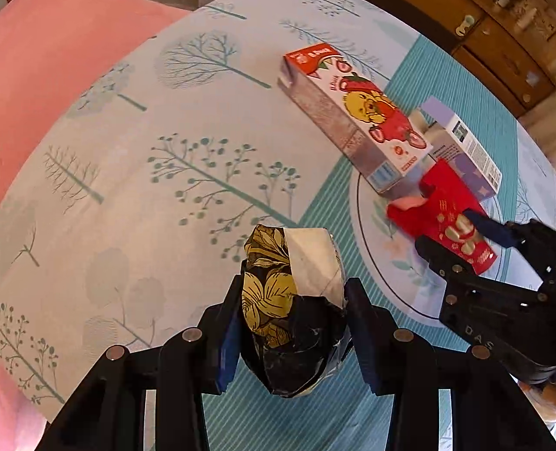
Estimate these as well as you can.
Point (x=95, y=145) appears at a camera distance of 180 mm.
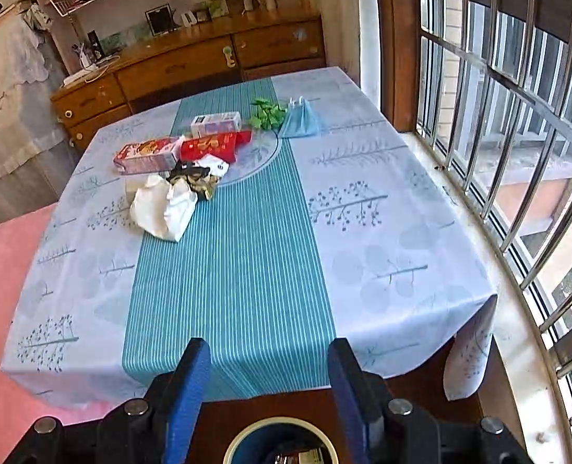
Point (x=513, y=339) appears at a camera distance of 560 mm.
